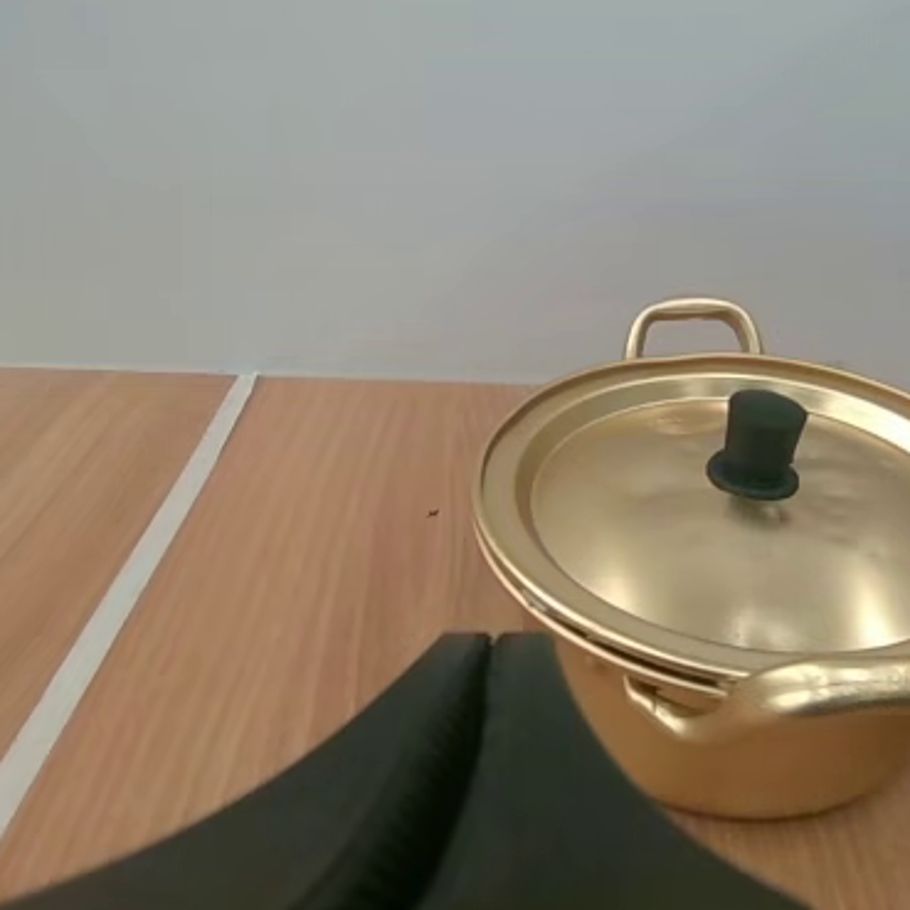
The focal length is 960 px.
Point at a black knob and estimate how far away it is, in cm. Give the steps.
Position in the image: (765, 425)
Edges: (750, 499), (764, 391)
Size in the image = sqrt((764 - 750)**2 + (499 - 391)**2) = 109 px
Physical size ~ 3.1 cm
Distance = focal length * physical size / size in the image = 960 * 3.1 / 109 = 27.3 cm
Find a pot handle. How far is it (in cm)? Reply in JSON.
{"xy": [837, 686], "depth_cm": 19.5}
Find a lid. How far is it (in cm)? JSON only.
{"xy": [649, 514], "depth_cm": 27.3}
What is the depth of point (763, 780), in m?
0.249
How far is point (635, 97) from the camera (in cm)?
42.6
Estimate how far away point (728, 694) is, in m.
0.215
